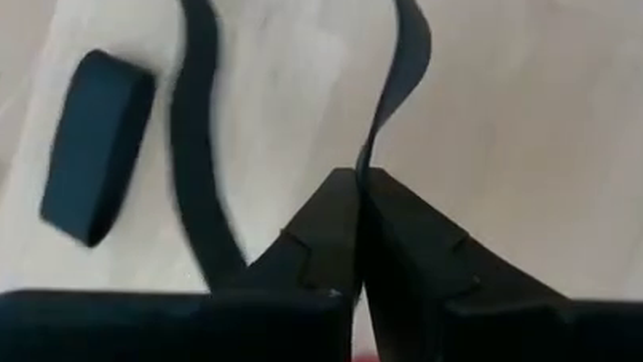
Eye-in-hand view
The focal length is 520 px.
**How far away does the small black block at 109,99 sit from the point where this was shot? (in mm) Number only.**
154

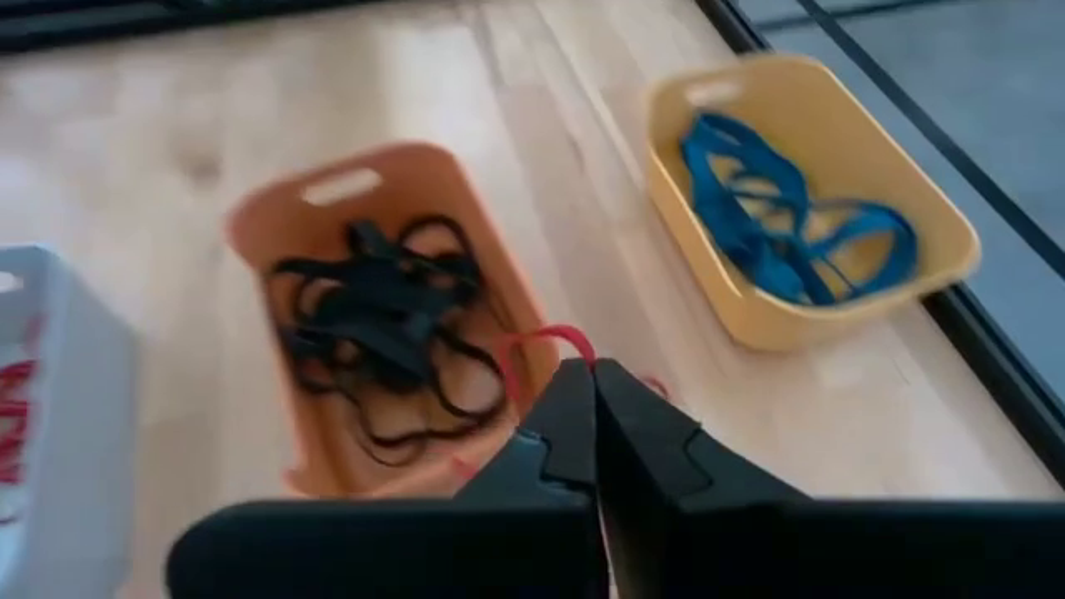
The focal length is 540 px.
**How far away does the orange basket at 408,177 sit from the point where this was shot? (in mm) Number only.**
356

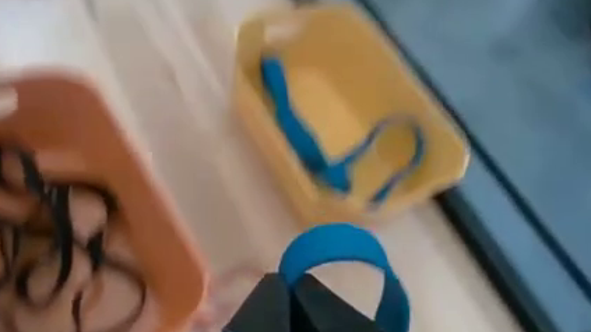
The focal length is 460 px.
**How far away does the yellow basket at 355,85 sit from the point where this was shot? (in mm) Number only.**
447

